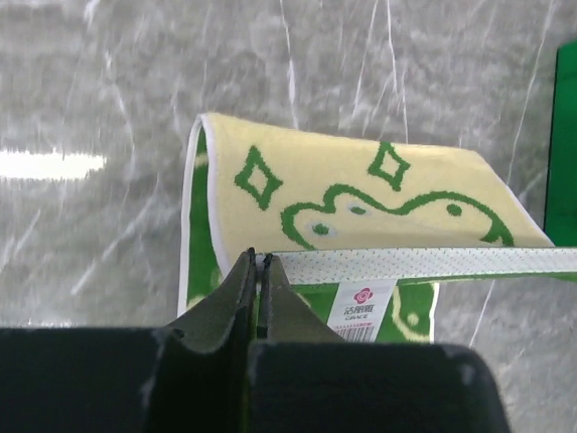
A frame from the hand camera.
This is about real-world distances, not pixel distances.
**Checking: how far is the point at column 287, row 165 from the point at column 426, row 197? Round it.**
11cm

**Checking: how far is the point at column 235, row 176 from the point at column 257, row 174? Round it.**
2cm

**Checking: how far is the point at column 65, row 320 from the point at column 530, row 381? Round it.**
48cm

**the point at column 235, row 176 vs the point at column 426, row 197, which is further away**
The point at column 426, row 197

